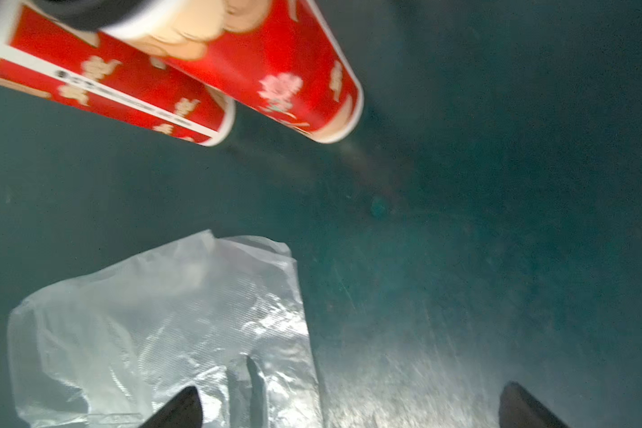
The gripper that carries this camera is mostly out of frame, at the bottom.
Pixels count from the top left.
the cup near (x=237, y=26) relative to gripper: 1.8 inches to the left / 4.1 inches up / 3.4 inches forward
